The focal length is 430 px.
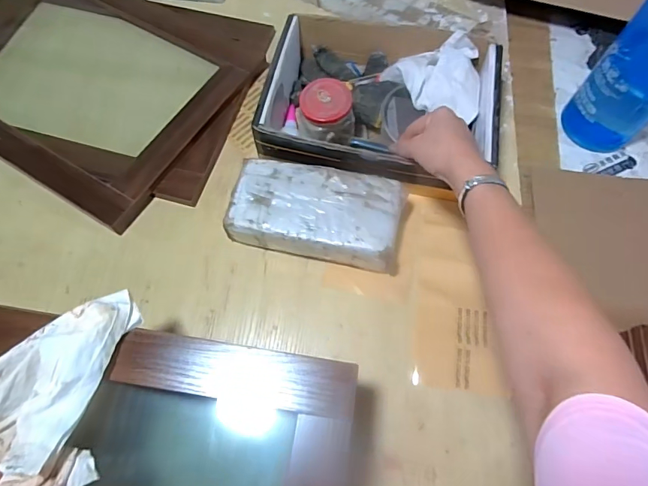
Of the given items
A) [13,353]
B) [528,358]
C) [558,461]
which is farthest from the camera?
[13,353]

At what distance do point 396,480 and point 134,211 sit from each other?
0.448m

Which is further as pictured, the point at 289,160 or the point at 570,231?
the point at 570,231

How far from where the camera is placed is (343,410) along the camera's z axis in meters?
0.496

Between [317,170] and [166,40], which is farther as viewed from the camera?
[166,40]

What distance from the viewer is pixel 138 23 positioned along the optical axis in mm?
704

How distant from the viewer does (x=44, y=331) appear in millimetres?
376

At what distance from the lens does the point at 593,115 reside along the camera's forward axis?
595 millimetres

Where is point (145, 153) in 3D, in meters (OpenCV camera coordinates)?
(-0.252, -0.128, 0.595)

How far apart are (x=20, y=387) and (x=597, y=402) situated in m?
0.419

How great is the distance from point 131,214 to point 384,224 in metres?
0.333

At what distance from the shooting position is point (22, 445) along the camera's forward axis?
322 millimetres

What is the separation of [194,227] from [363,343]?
27.1 cm

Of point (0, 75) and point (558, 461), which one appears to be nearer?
point (558, 461)

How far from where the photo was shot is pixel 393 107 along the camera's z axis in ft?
1.951

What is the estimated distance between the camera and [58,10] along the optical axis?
0.708m

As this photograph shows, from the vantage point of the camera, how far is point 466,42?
0.585m

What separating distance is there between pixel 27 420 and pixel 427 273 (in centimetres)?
42.7

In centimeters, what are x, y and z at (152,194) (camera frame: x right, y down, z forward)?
(-23.9, -7.0, 58.9)

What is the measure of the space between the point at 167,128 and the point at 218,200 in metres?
0.131

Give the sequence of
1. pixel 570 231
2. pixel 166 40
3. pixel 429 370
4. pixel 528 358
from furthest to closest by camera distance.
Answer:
pixel 166 40 → pixel 570 231 → pixel 429 370 → pixel 528 358

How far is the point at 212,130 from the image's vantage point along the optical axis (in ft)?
2.032

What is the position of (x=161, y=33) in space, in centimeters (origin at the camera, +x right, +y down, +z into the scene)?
(-27.3, -35.4, 69.7)
